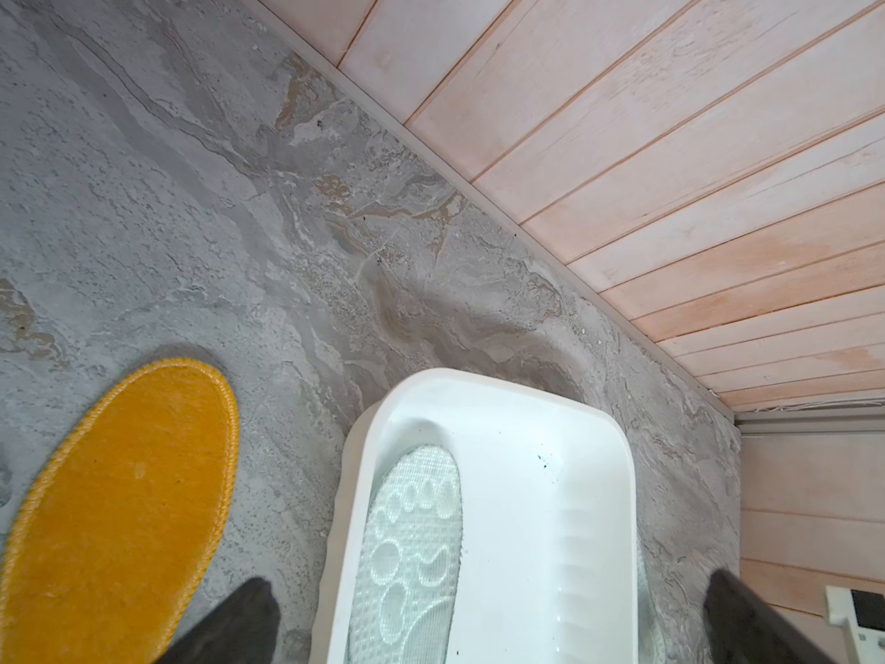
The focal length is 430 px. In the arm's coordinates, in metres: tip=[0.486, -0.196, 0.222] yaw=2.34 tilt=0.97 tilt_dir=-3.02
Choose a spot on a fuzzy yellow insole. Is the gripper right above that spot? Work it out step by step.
Fuzzy yellow insole: pixel (121, 520)
Where the gripper would land: (254, 517)
Offset right in the picture ≈ -0.059 m
Offset up in the picture ≈ 0.003 m
Picture right, in the arm's axes = (cos(yaw), sin(yaw)) = (cos(2.34), sin(2.34)) = (-0.696, 0.718)
Picture up, in the arm's axes = (-sin(yaw), cos(yaw)) = (-0.718, -0.696)
Move = offset right × picture right + offset up × picture up = -0.059 × (-0.696, 0.718) + 0.003 × (-0.718, -0.696) = (0.039, -0.044) m
Target = tip + move = (0.486, -0.196) + (0.039, -0.044) = (0.525, -0.240) m
Length of the move = √(0.039² + (-0.044)²) = 0.059 m
Lined up (within 0.02 m)? 0.059 ≥ 0.02, so no
